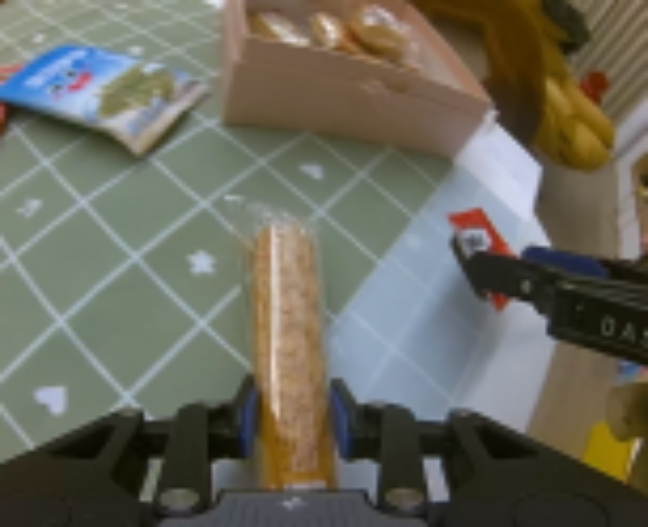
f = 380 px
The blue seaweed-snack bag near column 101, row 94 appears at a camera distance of 7.7 in.
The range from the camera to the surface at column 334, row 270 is 8.3 in.
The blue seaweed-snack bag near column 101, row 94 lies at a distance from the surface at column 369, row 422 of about 9.2 in.
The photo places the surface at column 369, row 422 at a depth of 4.0 in.
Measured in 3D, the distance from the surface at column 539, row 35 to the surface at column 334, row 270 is 27.0 in.
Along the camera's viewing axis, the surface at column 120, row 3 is 11.5 in out.
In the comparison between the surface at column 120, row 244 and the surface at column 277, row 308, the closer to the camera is the surface at column 277, row 308.
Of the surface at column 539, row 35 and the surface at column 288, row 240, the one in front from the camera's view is the surface at column 288, row 240.
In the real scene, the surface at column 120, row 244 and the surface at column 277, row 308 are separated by 3.7 in, point to point.
